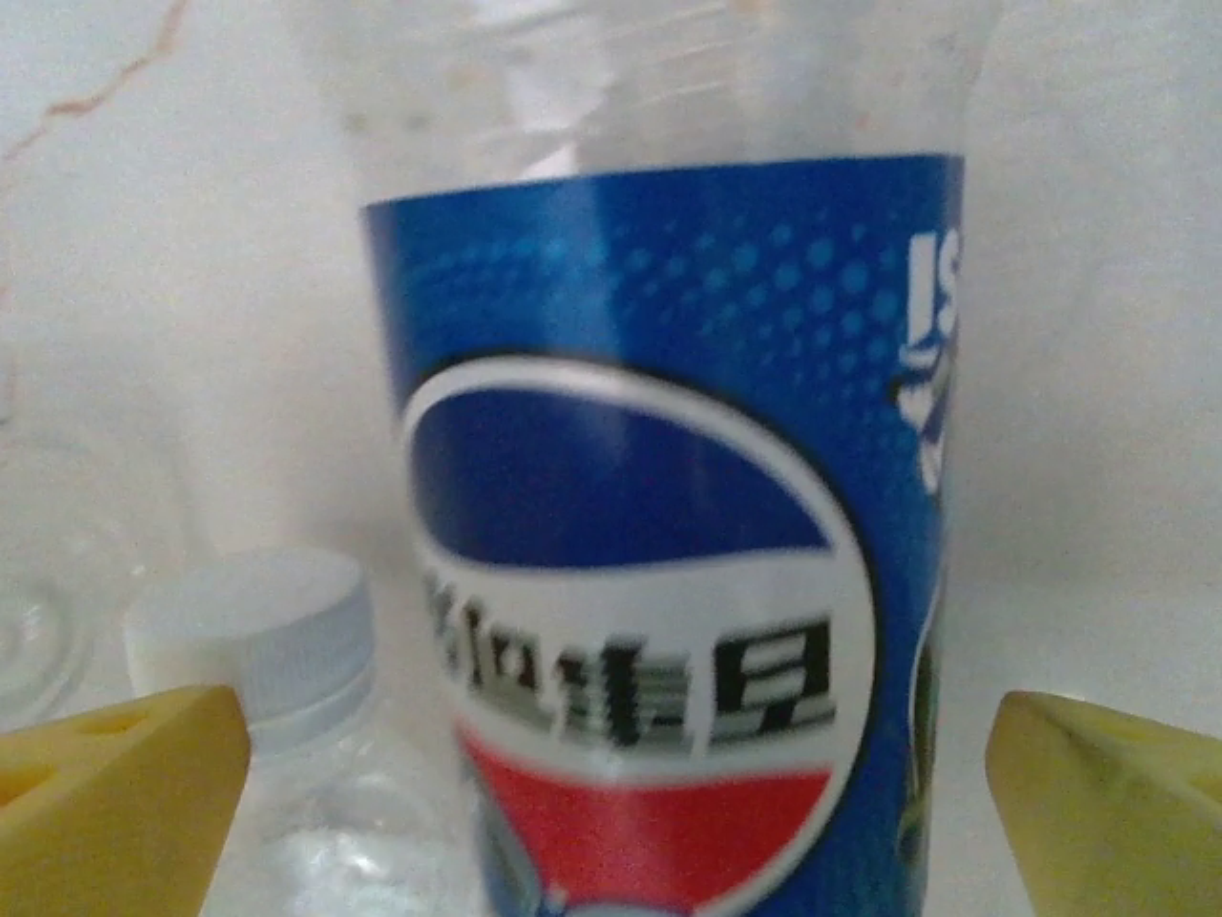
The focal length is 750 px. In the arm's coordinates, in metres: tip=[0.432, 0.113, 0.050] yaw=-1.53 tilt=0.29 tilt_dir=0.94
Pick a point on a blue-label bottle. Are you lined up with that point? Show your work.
Blue-label bottle: at (650, 537)
Where the gripper would land: (618, 726)
Error right in the image ≈ 0.009 m
Error up in the image ≈ 0.037 m
Image right, in the arm's axes = (cos(yaw), sin(yaw)) = (cos(-1.53), sin(-1.53)) = (0.041, -0.999)
Image up, in the arm's axes = (-sin(yaw), cos(yaw)) = (0.999, 0.041)
Move = error right * image right + error up * image up = 0.009 * (0.041, -0.999) + 0.037 * (0.999, 0.041) = (0.037, -0.007) m
New position = tip + move = (0.432, 0.113) + (0.037, -0.007) = (0.469, 0.106) m
Distance to move = sqrt(0.037^2 + (-0.007)^2) = 0.038 m
Lined up (within 0.02 m)? 0.038 >= 0.02, so no
